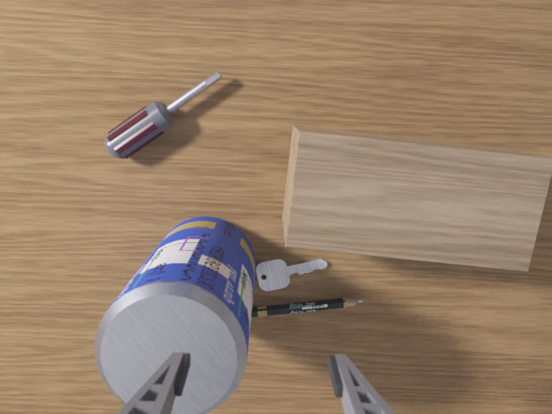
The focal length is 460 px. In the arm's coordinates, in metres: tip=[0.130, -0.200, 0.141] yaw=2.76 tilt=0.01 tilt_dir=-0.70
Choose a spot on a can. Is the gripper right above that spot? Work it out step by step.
Can: at (183, 315)
Where the gripper would land: (265, 234)
Gap right in the image: about -0.032 m
Gap up in the image: about 0.000 m
Image right, in the arm's axes = (cos(yaw), sin(yaw)) = (cos(2.76), sin(2.76)) = (-0.928, 0.372)
Image up, in the arm's axes = (-sin(yaw), cos(yaw)) = (-0.372, -0.928)
Move = gap right * image right + gap up * image up = -0.032 * (-0.928, 0.372) + 0.000 * (-0.372, -0.928) = (0.030, -0.012) m
Goal = tip + move = (0.130, -0.200) + (0.030, -0.012) = (0.160, -0.212) m
Distance to move = sqrt(0.030^2 + (-0.012)^2) = 0.032 m
Lined up (within 0.02 m)? 0.032 >= 0.02, so no
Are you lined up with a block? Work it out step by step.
Block: at (413, 198)
Where the gripper would land: (265, 234)
Gap right in the image: about 0.077 m
Gap up in the image: about 0.041 m
Image right, in the arm's axes = (cos(yaw), sin(yaw)) = (cos(2.76), sin(2.76)) = (-0.928, 0.372)
Image up, in the arm's axes = (-sin(yaw), cos(yaw)) = (-0.372, -0.928)
Move = gap right * image right + gap up * image up = 0.077 * (-0.928, 0.372) + 0.041 * (-0.372, -0.928) = (-0.087, -0.009) m
Goal = tip + move = (0.130, -0.200) + (-0.087, -0.009) = (0.043, -0.209) m
Distance to move = sqrt((-0.087)^2 + (-0.009)^2) = 0.087 m
Lined up (within 0.02 m)? 0.087 >= 0.02, so no
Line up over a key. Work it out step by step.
Key: at (283, 271)
Where the gripper would land: (265, 234)
Gap right in the image: about 0.013 m
Gap up in the image: about -0.025 m
Image right, in the arm's axes = (cos(yaw), sin(yaw)) = (cos(2.76), sin(2.76)) = (-0.928, 0.372)
Image up, in the arm's axes = (-sin(yaw), cos(yaw)) = (-0.372, -0.928)
Move = gap right * image right + gap up * image up = 0.013 * (-0.928, 0.372) + (-0.025) * (-0.372, -0.928) = (-0.003, 0.028) m
Goal = tip + move = (0.130, -0.200) + (-0.003, 0.028) = (0.127, -0.172) m
Distance to move = sqrt((-0.003)^2 + 0.028^2) = 0.028 m
Lined up to begin with (within 0.02 m)? 0.028 >= 0.02, so no
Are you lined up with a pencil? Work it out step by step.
Pencil: at (303, 307)
Where the gripper would land: (265, 234)
Gap right in the image: about 0.027 m
Gap up in the image: about -0.049 m
Image right, in the arm's axes = (cos(yaw), sin(yaw)) = (cos(2.76), sin(2.76)) = (-0.928, 0.372)
Image up, in the arm's axes = (-sin(yaw), cos(yaw)) = (-0.372, -0.928)
Move = gap right * image right + gap up * image up = 0.027 * (-0.928, 0.372) + (-0.049) * (-0.372, -0.928) = (-0.007, 0.056) m
Goal = tip + move = (0.130, -0.200) + (-0.007, 0.056) = (0.123, -0.144) m
Distance to move = sqrt((-0.007)^2 + 0.056^2) = 0.056 m
Lined up (within 0.02 m)? 0.056 >= 0.02, so no
